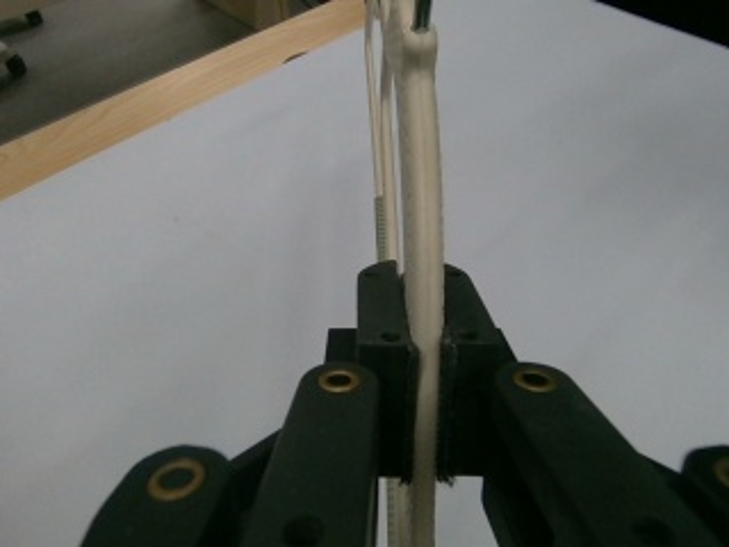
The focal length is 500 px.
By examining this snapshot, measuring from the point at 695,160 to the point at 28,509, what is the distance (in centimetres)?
42.4

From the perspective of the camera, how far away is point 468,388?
79mm

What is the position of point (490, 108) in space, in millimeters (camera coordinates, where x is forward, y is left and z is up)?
(374, -95, 125)

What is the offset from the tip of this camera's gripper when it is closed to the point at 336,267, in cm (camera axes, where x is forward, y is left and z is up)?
(16.9, 2.4, 1.1)

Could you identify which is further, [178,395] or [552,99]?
[552,99]

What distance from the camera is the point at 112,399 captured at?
0.769ft

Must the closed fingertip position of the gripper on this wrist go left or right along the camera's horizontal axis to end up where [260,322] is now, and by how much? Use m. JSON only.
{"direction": "left", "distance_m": 0.063}

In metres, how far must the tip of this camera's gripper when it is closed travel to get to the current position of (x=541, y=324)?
0.167

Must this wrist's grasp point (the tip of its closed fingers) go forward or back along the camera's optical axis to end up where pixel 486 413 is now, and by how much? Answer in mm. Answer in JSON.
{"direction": "back", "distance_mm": 36}

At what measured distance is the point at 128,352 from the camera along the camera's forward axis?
0.250 meters

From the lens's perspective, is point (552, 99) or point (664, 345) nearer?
point (664, 345)

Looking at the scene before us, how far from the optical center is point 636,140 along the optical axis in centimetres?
34.7

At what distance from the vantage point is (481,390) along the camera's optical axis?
7.8cm

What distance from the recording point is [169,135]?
14.06 inches

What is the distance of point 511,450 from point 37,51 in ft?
6.817

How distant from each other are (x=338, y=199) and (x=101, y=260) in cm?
14.7

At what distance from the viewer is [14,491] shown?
209 millimetres

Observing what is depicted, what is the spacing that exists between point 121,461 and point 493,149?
0.950 feet

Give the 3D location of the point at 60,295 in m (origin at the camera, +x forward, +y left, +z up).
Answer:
(0.273, 0.170, -0.012)

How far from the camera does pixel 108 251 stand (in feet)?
0.958

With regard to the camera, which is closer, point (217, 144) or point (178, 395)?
point (178, 395)

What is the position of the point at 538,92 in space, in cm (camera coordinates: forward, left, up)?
(38.6, -13.6, 14.1)

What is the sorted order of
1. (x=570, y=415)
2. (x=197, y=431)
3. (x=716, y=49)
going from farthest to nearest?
(x=716, y=49) > (x=197, y=431) > (x=570, y=415)

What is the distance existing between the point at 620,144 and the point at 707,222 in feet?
0.262

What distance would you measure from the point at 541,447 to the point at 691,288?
0.862 feet

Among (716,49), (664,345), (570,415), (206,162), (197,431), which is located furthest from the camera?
(716,49)

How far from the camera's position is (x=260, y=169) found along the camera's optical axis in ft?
1.096
